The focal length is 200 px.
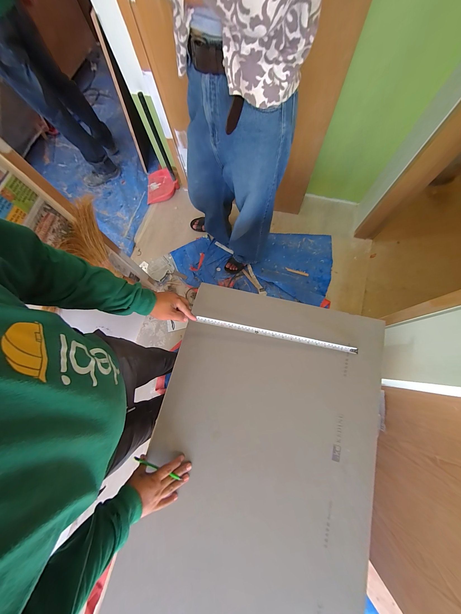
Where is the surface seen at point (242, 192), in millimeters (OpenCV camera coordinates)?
(43, -421, 752)

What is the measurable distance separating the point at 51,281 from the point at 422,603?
1140 millimetres

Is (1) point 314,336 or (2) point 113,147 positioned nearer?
(1) point 314,336

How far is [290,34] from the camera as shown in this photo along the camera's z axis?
0.417 metres

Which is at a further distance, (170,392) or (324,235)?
(324,235)

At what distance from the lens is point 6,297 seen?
0.662 ft

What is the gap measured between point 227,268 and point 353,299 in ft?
2.726

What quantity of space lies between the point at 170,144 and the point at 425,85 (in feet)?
4.259

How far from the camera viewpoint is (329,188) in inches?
56.60

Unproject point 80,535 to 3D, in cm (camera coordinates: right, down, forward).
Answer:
(-27.8, 42.4, 37.8)

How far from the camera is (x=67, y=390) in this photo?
0.794 feet

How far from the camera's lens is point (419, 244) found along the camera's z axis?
1385 mm

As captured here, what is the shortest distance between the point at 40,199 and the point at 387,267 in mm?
1847

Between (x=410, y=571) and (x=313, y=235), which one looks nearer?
(x=410, y=571)

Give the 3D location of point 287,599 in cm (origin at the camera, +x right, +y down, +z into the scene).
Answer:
(15.0, 77.1, 53.8)

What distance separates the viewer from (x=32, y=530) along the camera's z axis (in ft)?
0.606

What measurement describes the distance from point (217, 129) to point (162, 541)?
207.8 centimetres

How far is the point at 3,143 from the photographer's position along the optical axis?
20.13 inches

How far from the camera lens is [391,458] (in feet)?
2.428

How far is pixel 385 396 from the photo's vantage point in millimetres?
842

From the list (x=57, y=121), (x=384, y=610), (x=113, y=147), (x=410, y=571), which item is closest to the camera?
(x=410, y=571)

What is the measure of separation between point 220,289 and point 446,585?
93.1 centimetres

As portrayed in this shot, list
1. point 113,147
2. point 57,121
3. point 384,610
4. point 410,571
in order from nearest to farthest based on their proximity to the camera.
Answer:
point 410,571 → point 384,610 → point 57,121 → point 113,147
